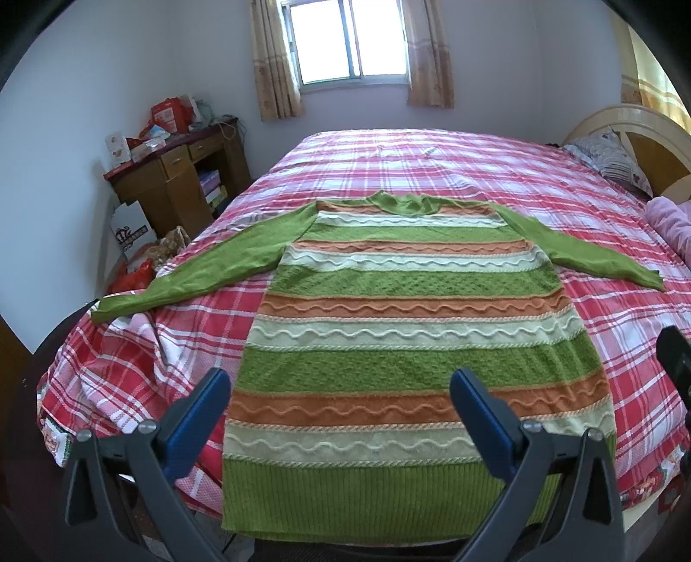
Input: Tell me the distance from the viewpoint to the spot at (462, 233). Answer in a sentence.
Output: It's roughly 402 mm from the lens.
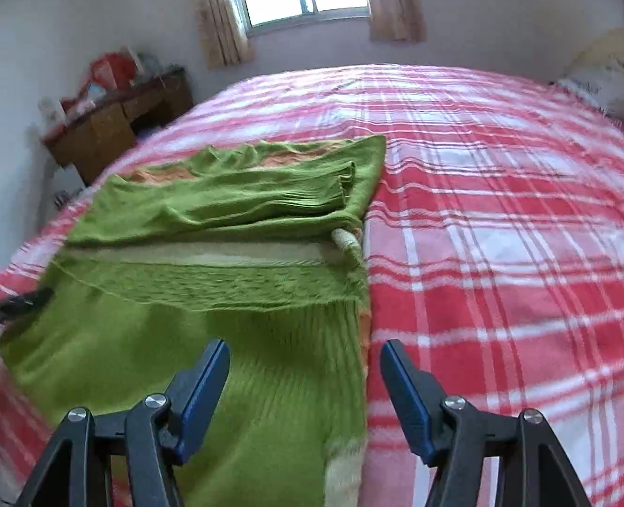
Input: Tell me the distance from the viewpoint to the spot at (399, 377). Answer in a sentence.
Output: It's roughly 90 mm from the lens.
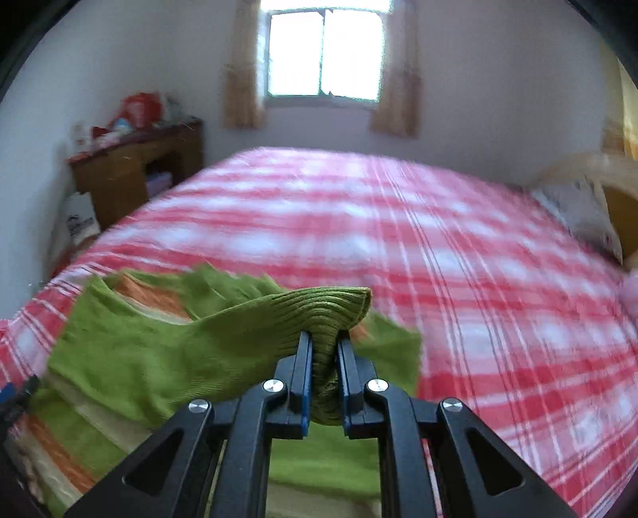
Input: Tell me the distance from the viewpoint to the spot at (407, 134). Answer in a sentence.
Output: It's roughly 1599 mm from the lens.
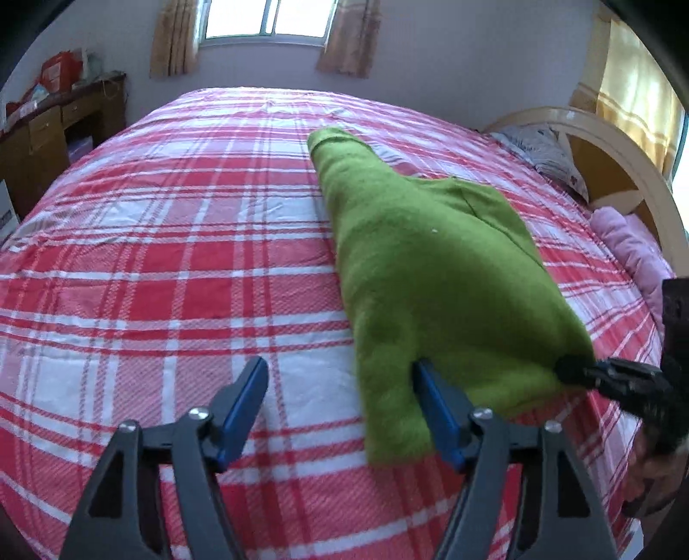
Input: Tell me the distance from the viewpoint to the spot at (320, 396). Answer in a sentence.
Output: It's roughly 122 mm from the lens.
